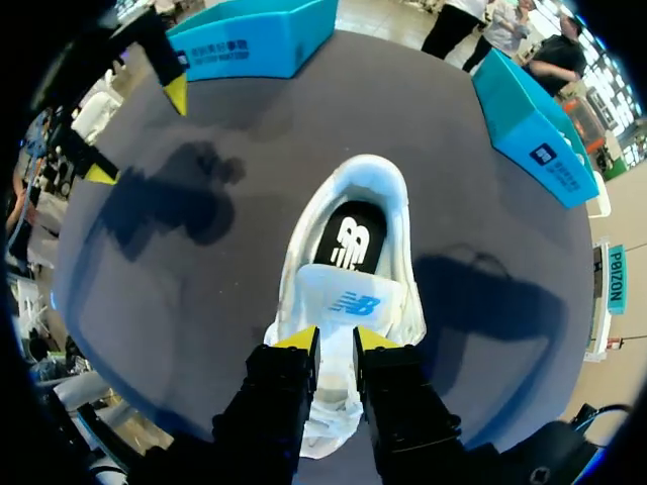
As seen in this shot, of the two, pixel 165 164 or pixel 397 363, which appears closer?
pixel 397 363

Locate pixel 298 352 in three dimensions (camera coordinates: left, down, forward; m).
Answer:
(0.017, 0.044, 0.082)

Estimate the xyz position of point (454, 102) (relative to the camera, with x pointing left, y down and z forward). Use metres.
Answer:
(-0.247, -0.309, 0.321)

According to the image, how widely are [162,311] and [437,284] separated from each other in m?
0.35

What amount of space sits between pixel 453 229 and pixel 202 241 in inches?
12.66

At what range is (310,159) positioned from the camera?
0.26 m

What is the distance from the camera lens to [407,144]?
0.906 ft

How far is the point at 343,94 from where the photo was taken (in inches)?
11.29

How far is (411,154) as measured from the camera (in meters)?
0.27

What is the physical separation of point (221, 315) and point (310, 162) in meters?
0.21

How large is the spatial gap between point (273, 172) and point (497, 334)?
1.294 ft

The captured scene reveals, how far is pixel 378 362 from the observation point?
7.6 centimetres

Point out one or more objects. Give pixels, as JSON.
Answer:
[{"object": "black insole", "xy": [350, 244]}, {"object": "tongue", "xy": [350, 298]}, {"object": "shoe", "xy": [354, 263]}, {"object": "box", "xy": [252, 45]}]

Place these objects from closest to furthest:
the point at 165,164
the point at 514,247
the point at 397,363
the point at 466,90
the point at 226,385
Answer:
the point at 397,363 → the point at 226,385 → the point at 165,164 → the point at 514,247 → the point at 466,90

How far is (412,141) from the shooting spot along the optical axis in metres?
0.28

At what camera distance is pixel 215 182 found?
23.6cm

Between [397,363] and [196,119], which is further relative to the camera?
[196,119]

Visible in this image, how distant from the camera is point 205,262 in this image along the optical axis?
216 mm
